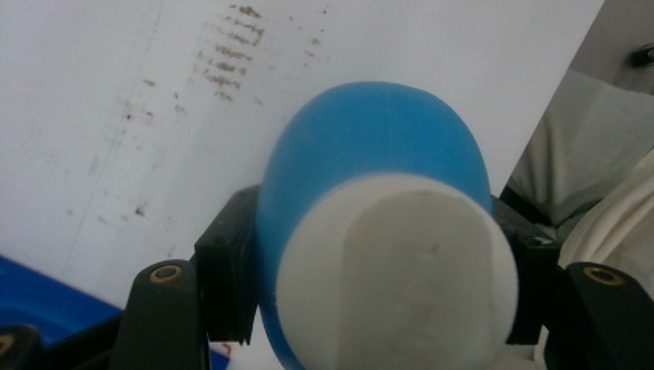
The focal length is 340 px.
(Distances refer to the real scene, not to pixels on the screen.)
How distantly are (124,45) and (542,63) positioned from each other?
0.32 metres

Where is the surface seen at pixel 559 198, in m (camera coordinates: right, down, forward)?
(0.295, 0.016, 0.422)

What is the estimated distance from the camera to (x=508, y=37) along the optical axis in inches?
9.95

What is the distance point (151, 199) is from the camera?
0.885ft

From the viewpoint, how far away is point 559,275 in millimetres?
72

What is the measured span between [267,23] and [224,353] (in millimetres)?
271

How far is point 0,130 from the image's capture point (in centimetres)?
26.4

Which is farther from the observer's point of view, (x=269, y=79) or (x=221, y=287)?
(x=269, y=79)

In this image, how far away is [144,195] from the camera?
0.884 ft

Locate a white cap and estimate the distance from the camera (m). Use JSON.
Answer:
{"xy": [394, 270], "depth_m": 0.056}

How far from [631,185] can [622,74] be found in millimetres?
753

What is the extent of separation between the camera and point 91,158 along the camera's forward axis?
26.6cm

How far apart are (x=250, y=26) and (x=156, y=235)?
18.2 cm

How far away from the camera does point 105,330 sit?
0.209ft

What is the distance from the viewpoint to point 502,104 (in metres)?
0.26

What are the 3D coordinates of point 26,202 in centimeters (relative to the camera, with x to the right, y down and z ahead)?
(-24.5, 1.4, 27.1)

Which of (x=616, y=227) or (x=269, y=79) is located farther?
(x=616, y=227)

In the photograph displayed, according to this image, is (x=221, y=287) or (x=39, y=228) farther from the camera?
(x=39, y=228)
